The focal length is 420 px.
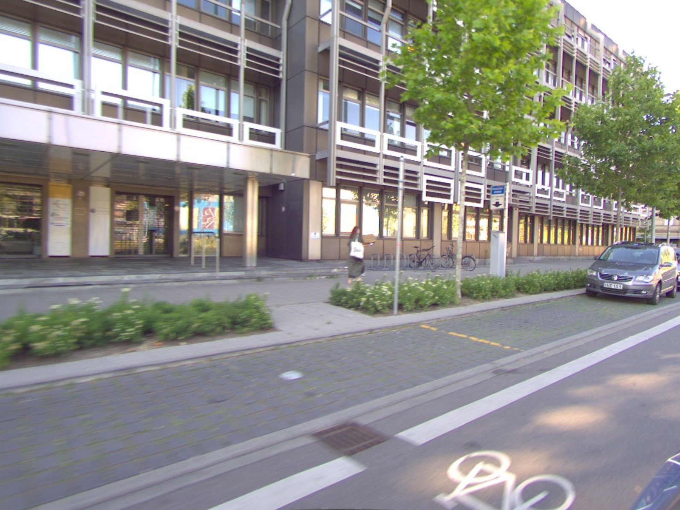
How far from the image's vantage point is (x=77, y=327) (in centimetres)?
504

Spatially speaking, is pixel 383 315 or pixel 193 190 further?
pixel 193 190

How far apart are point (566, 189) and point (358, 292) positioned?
30.4 meters

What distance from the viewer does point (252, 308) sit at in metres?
6.43

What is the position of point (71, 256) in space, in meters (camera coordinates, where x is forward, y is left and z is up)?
(13.75, 8.72, -0.06)

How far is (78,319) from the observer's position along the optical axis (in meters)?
4.99

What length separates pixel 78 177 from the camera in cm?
1402

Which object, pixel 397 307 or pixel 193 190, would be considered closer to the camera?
pixel 397 307

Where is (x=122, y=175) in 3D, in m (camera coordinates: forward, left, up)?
(14.83, 7.64, 2.68)

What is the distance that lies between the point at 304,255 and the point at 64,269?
8.03 m

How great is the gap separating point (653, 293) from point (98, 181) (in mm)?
17405

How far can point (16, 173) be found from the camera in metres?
13.2

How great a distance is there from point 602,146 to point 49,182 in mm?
21011

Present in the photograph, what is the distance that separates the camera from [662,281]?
11548 mm

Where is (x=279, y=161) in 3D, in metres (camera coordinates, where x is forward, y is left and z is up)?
(11.68, 1.66, 2.49)

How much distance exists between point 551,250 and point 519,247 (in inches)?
183

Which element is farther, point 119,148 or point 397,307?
point 119,148

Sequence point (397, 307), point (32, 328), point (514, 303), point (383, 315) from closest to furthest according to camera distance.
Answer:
point (32, 328) → point (383, 315) → point (397, 307) → point (514, 303)

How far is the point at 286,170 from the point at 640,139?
1369 cm

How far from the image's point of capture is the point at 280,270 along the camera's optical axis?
12757 mm

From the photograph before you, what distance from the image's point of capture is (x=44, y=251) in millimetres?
13548

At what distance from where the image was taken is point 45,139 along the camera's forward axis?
841cm

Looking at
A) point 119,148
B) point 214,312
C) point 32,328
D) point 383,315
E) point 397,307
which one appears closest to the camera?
point 32,328
